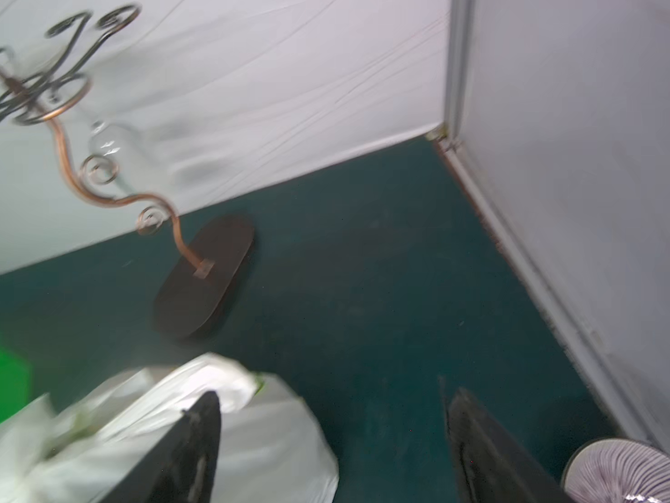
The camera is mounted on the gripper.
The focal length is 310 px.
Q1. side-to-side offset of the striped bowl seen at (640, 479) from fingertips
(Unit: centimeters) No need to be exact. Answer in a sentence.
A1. Relative to the jaws, the side-to-side position of the striped bowl seen at (640, 479) is 26cm right.

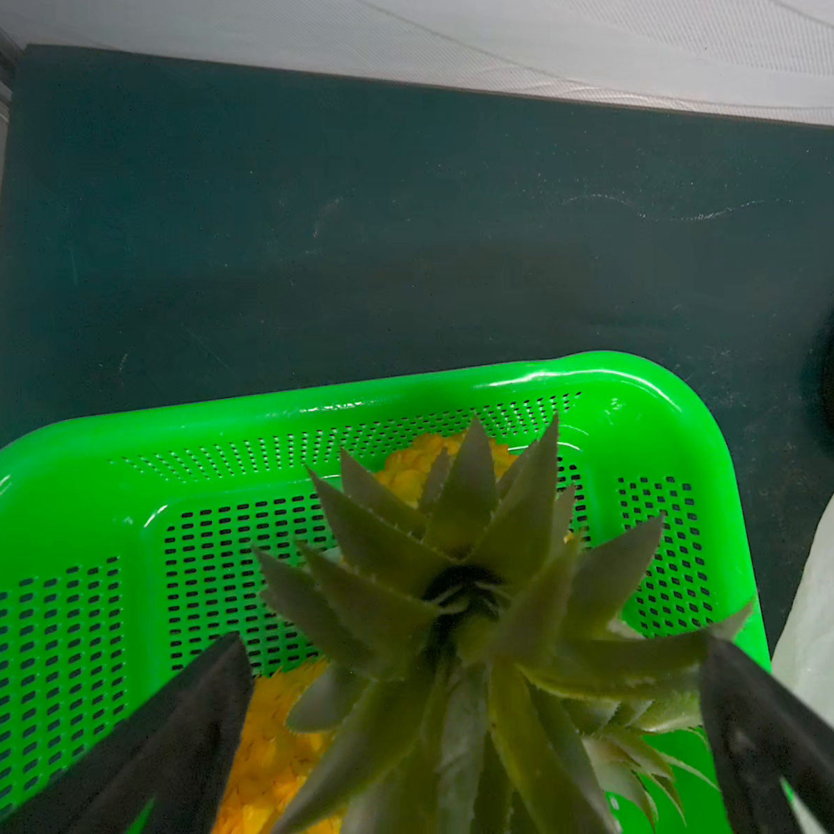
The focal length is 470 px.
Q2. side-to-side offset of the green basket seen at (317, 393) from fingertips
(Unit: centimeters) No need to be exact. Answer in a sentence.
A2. Relative to the jaws, the side-to-side position of the green basket seen at (317, 393) is 7cm left.

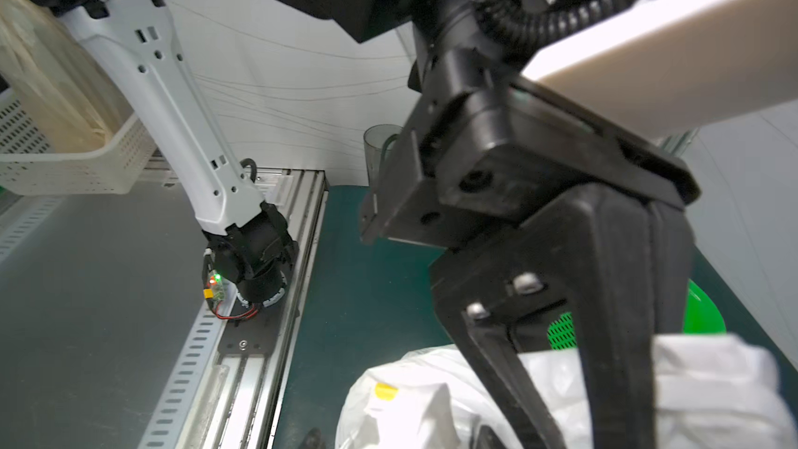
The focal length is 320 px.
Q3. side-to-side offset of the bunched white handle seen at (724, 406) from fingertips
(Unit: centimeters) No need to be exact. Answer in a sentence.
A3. Relative to the jaws, the side-to-side position of the bunched white handle seen at (724, 406) is 6cm right.

